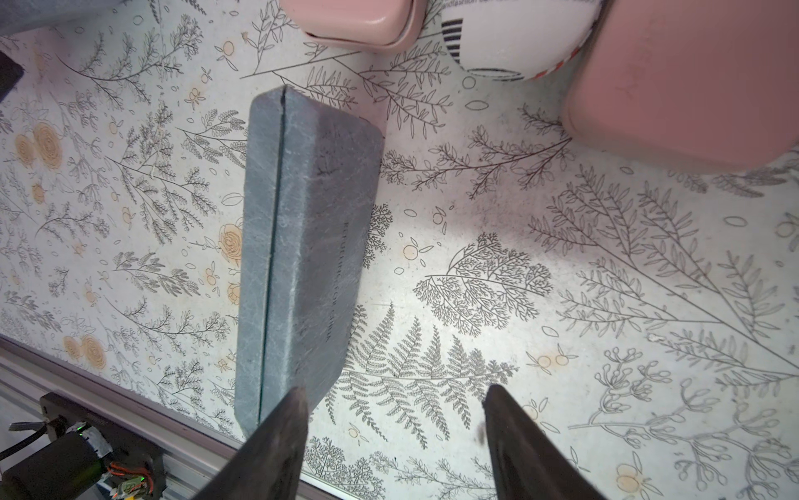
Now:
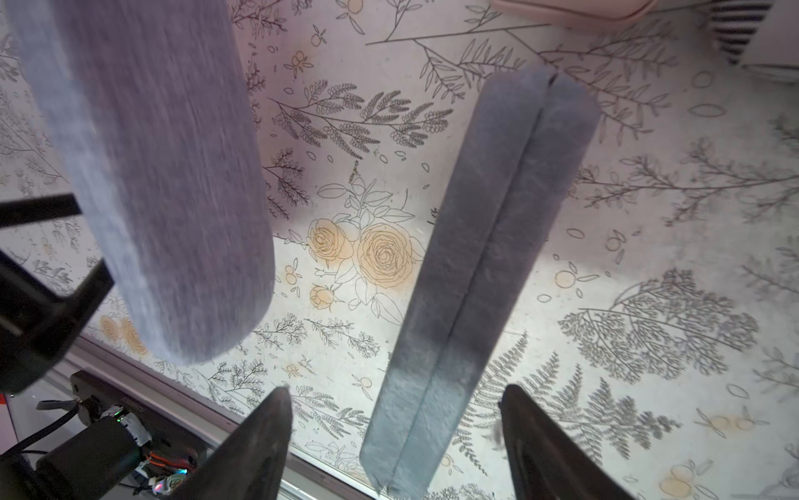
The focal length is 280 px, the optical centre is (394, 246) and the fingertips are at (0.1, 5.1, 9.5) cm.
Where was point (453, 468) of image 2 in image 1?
[361, 439]
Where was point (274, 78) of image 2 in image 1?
[178, 111]
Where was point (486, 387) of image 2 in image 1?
[372, 356]
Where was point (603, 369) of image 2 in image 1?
[453, 327]
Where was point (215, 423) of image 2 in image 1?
[166, 427]
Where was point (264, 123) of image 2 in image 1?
[175, 148]
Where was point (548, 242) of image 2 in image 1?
[393, 223]
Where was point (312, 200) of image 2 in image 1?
[218, 209]
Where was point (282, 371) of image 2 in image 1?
[215, 367]
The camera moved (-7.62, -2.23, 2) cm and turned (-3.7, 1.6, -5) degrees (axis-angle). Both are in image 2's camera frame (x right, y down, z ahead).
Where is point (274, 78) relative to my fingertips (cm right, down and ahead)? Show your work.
In image 1: (178, 111)
Lens distortion: small
Corrected for the turn = (178, 111) rotated by (3.7, -1.6, 5) degrees = (171, 65)
Disparity in x = 171 - 274 = -103 px
Pixels from centre = 171 - 394 = -223 px
Depth = (focal length × move right - pixels from centre × move ahead) / disparity = (280 × (-7.62) - (-223) × 2) / (-103) = (-2133.6 - (-446)) / (-103) = -1687.6 / (-103) = 16.4 cm
Right of the camera ≈ -7.0 cm
Down from the camera ≈ -9.3 cm
From the fingertips = (right, down, depth) - fingertips = (-7.0, -9.3, 16.4) - (0.1, 5.1, 9.5) = (-7.1, -14.4, 6.9) cm
Between the fingers? no
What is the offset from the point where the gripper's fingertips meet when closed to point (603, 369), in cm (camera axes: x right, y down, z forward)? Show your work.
In image 1: (453, 327)
Lens distortion: small
Corrected for the turn = (453, 327) rotated by (3.7, -1.6, 5) degrees = (438, 312)
Disparity in x = 438 - 603 = -165 px
Pixels from centre = 438 - 394 = 44 px
Depth = (focal length × move right - pixels from centre × move ahead) / disparity = (280 × (-7.62) - 44 × 2) / (-165) = (-2133.6 - 88) / (-165) = -2221.6 / (-165) = 13.5 cm
Right of the camera ≈ 10.1 cm
Down from the camera ≈ 5.5 cm
From the fingertips = (right, down, depth) - fingertips = (10.1, 5.5, 13.5) - (0.1, 5.1, 9.5) = (10.0, 0.4, 4.0) cm
Between the fingers? no
